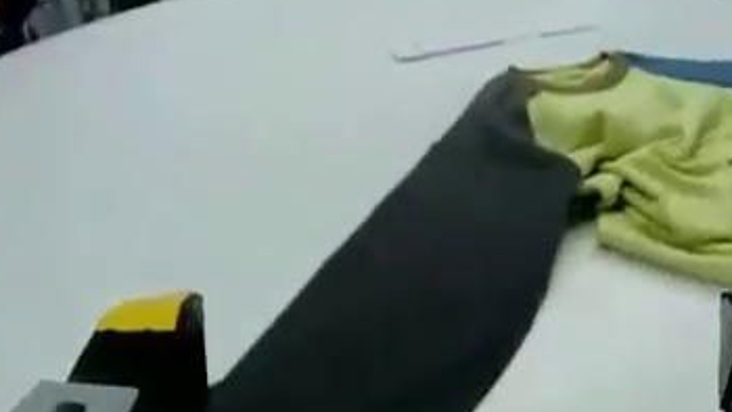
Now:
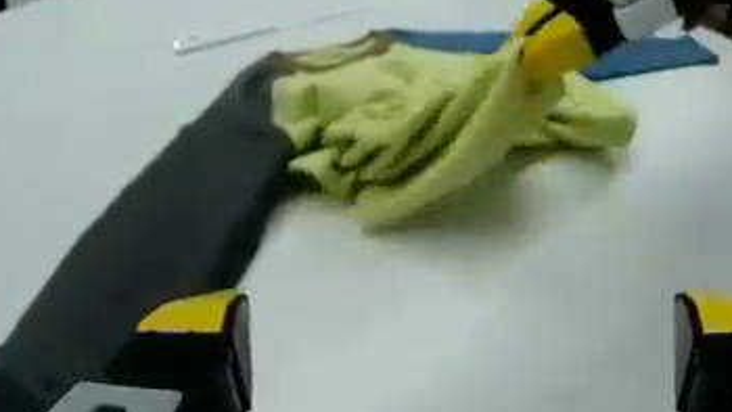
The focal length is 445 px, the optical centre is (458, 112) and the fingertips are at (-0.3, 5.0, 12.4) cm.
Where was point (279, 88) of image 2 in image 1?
[541, 110]
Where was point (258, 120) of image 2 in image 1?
[528, 143]
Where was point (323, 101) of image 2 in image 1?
[609, 129]
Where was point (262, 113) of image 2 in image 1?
[526, 135]
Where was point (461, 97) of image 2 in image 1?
[725, 132]
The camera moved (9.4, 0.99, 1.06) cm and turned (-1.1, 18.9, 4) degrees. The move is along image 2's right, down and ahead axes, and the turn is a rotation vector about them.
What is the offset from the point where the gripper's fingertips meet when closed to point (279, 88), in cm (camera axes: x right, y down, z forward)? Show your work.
Same point in image 1: (541, 110)
Lens distortion: too large to triangulate
Depth by eye ≈ 33.7 cm
Right of the camera ≈ -14.4 cm
Down from the camera ≈ -1.9 cm
Offset = (right, down, depth) − fingertips = (-14.4, -1.9, 33.7) − (-0.3, 5.0, 12.4) = (-14.1, -6.9, 21.3) cm
Between the fingers? no
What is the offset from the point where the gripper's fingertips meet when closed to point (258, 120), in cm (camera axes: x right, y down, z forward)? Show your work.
Same point in image 1: (528, 143)
Lens distortion: too large to triangulate
Depth by eye ≈ 30.6 cm
Right of the camera ≈ -14.8 cm
Down from the camera ≈ 0.6 cm
Offset = (right, down, depth) − fingertips = (-14.8, 0.6, 30.6) − (-0.3, 5.0, 12.4) = (-14.5, -4.4, 18.2) cm
Between the fingers? no
